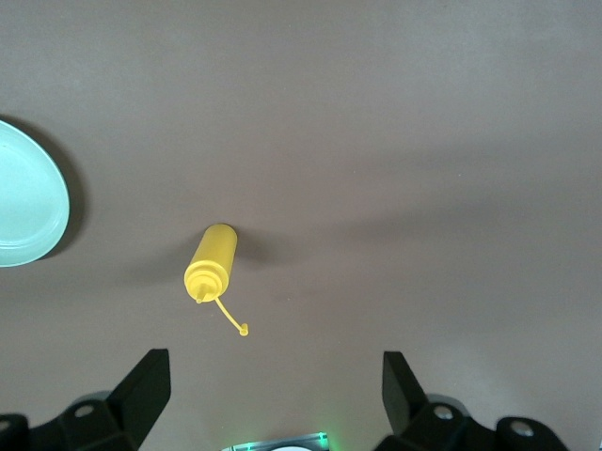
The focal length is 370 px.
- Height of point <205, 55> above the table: 0.0 centimeters
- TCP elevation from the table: 36.3 centimeters
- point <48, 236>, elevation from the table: 1.6 centimeters
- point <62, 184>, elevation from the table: 1.6 centimeters
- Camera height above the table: 49.9 centimeters
